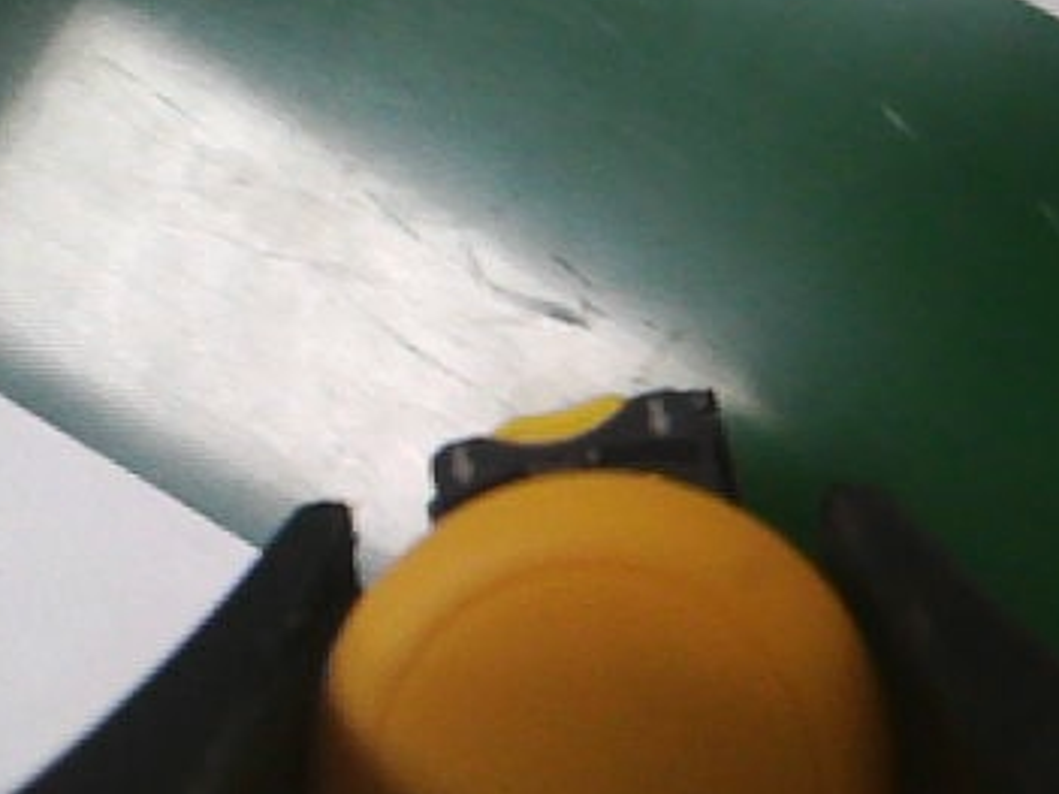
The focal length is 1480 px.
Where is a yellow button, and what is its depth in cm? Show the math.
Position in the image: (607, 753)
Edge pixels: (324, 718), (882, 718)
Span in pixels = 882 - 324 = 558 px
True span ≈ 3.4 cm
Depth = focal length · true span / span in pixels = 1480 · 3.4 / 558 = 9.0 cm
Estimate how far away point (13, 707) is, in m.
0.32
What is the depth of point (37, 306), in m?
0.26
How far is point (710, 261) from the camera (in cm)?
25.5
